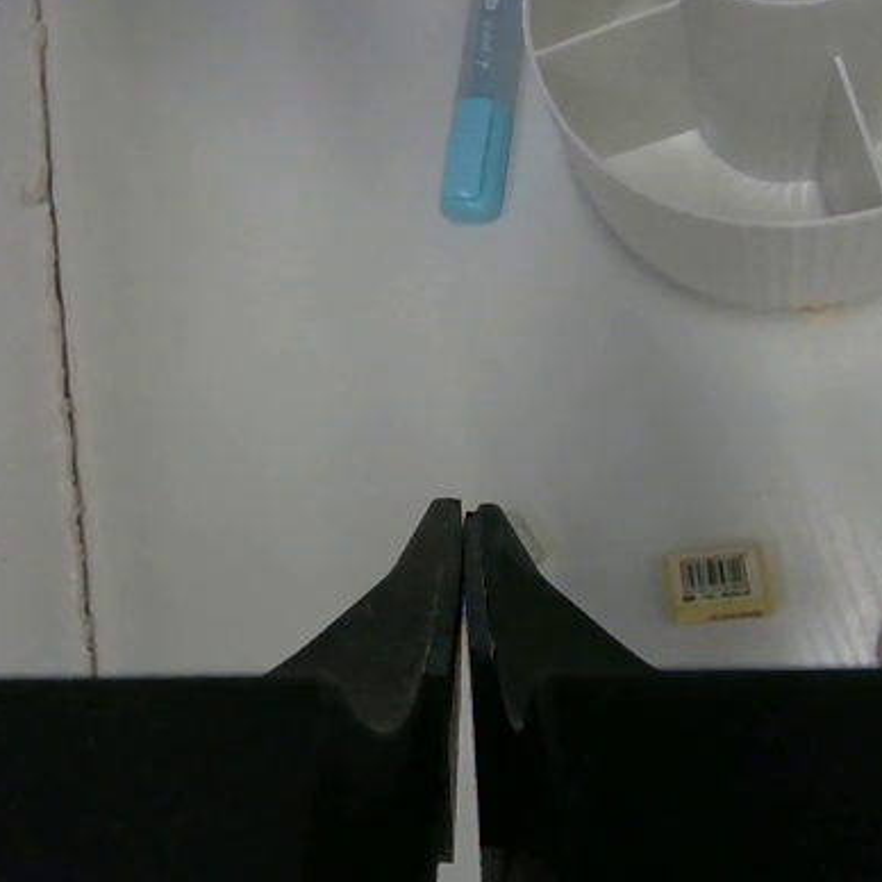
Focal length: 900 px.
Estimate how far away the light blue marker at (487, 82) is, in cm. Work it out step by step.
True span ≈ 2.2 cm
Edges: (461, 79), (517, 86)
Span in pixels = √((517 - 461)² + (86 - 79)²) = 56 px
Depth = focal length · true span / span in pixels = 900 · 2.2 / 56 = 35.4 cm
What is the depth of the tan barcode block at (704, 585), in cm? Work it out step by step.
True span ≈ 3.1 cm
Edges: (667, 590), (768, 579)
Span in pixels = √((768 - 667)² + (590 - 579)²) = 102 px
Depth = focal length · true span / span in pixels = 900 · 3.1 / 102 = 27.4 cm
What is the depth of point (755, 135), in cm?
26.2
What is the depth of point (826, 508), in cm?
28.4
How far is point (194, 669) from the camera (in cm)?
33.9
